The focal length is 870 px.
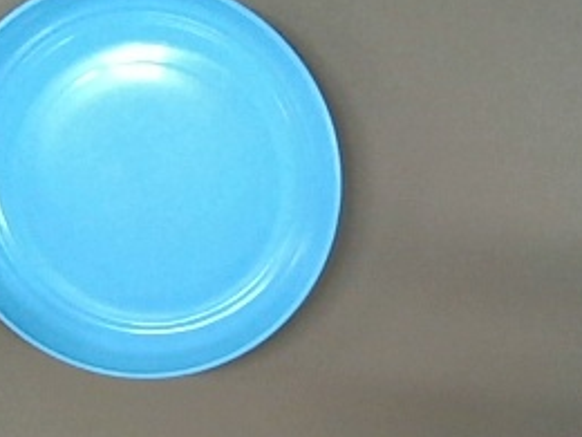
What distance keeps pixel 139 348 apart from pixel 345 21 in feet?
0.647

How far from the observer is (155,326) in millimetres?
452

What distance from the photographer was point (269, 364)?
0.466 meters

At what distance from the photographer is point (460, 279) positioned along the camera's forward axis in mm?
455

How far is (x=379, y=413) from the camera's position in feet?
1.536

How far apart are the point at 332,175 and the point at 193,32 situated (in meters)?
0.097

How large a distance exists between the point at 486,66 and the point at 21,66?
230mm

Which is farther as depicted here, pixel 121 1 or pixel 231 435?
pixel 231 435

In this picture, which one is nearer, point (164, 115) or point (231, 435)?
point (164, 115)

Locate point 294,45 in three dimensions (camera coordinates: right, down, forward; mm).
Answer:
(2, -86, 438)

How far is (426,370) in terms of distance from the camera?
1.522 ft

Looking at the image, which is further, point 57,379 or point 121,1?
point 57,379

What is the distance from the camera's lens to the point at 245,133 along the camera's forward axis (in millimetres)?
439

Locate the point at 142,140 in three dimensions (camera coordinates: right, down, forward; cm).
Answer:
(-7.5, -3.9, 44.1)

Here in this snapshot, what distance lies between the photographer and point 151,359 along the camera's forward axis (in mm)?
450

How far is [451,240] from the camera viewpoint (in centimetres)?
45.2

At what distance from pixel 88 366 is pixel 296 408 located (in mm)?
114

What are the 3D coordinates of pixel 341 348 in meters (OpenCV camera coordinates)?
(0.027, 0.070, 0.463)

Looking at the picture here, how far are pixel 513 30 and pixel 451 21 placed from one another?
0.032 m

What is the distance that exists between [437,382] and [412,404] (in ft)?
0.060

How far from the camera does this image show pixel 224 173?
17.43 inches
